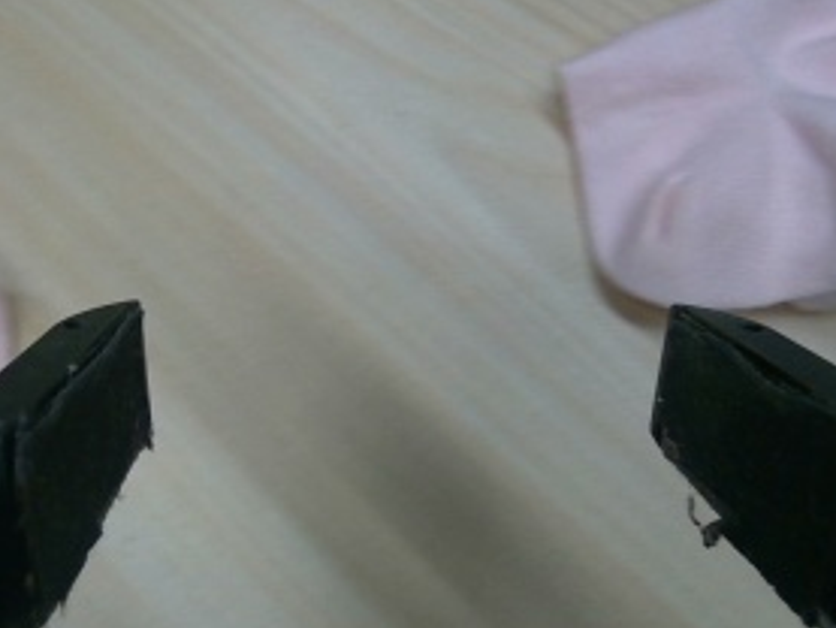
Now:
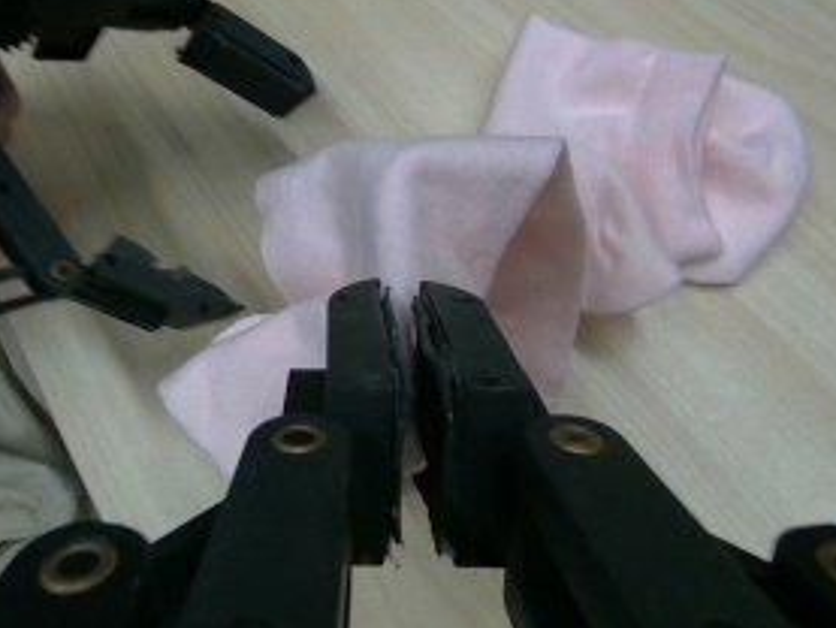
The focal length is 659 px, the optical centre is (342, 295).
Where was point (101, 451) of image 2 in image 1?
out of view
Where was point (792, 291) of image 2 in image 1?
[300, 216]
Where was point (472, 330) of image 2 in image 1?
on the gripper
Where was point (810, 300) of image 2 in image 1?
[318, 222]
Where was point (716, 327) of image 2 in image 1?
[223, 270]
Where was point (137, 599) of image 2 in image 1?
on the gripper
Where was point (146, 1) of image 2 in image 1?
moved
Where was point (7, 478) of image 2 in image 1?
out of view
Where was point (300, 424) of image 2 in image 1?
on the gripper
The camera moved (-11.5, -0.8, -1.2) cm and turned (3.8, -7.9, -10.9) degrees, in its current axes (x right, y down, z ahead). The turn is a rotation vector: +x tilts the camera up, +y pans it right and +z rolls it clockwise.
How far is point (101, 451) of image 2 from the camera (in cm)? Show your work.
In image 1: out of view, so can't triangulate
Depth ≈ 20.1 cm
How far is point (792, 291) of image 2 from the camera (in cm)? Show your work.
In image 1: (300, 216)
Lens distortion: small
Corrected for the turn = (300, 216) rotated by (-3.8, 7.9, 10.9) degrees = (402, 262)
Parallax in x = 402 − 792 = -390 px
Pixels from centre = 402 − 342 = 60 px
Depth = (focal length × move right − pixels from centre × move ahead) / parallax = (659 × (-11.5) − 60 × (-1.2)) / (-390) = (-7578.5 − (-72)) / (-390) = -7506.5 / (-390) = 19.2 cm
